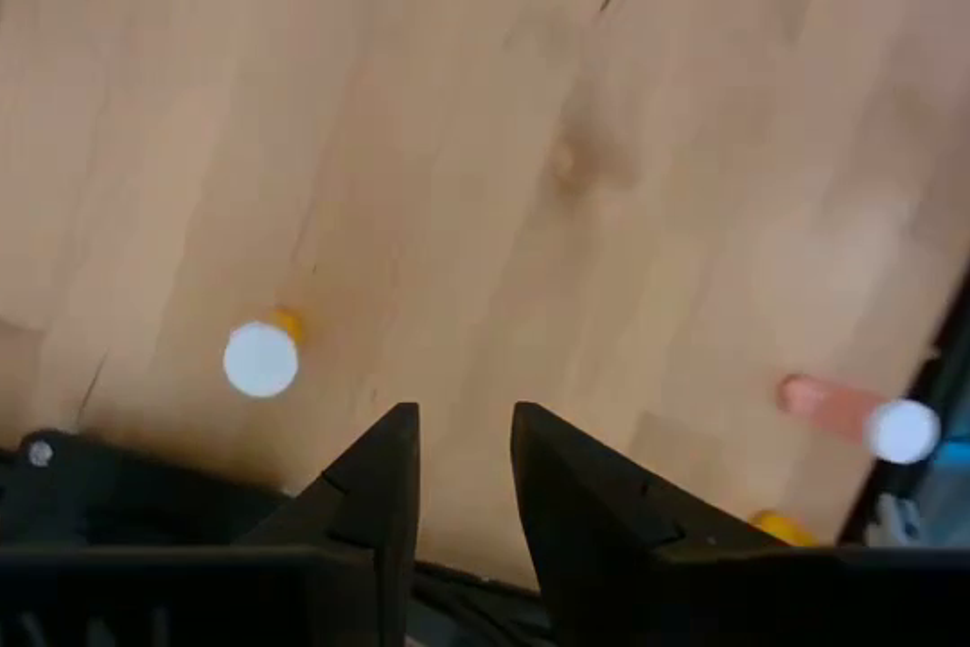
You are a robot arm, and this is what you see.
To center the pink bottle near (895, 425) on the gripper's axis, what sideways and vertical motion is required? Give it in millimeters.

200 mm right and 68 mm down

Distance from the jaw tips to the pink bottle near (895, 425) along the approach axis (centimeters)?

~12.3 cm

